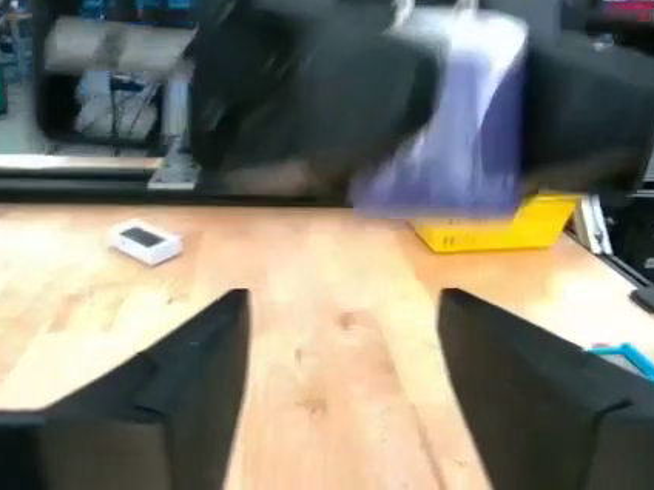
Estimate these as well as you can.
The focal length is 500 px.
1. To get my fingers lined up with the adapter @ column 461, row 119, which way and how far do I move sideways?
My estimate is 1.9 centimeters right.
